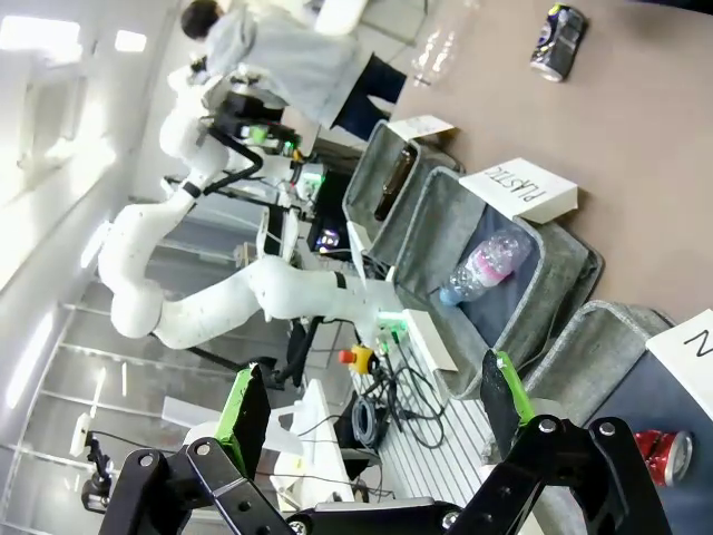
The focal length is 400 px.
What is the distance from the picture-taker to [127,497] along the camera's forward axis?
79 millimetres

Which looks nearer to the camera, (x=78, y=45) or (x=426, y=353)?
(x=426, y=353)

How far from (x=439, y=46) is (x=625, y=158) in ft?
2.009

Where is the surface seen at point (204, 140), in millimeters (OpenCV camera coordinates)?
(-333, -294, 815)

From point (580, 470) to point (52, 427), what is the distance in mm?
3513

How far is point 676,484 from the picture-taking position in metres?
0.238

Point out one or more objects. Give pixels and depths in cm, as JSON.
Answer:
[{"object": "red can", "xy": [665, 456], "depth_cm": 24.6}, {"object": "dark can", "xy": [556, 28], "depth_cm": 43.9}]

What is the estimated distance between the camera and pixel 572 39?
0.439 metres

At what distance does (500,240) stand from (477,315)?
127 mm

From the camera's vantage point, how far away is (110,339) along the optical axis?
10.601ft

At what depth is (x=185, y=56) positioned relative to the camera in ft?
14.208

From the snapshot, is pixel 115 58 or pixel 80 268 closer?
pixel 115 58

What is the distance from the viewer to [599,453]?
8.3 cm

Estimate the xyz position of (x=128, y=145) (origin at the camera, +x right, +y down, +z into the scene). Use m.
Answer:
(-2.744, -1.565, 4.191)

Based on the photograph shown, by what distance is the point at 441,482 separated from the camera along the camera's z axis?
0.766 m

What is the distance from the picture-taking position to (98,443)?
0.535 meters

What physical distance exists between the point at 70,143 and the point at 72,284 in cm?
138.8

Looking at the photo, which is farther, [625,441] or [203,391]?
[203,391]
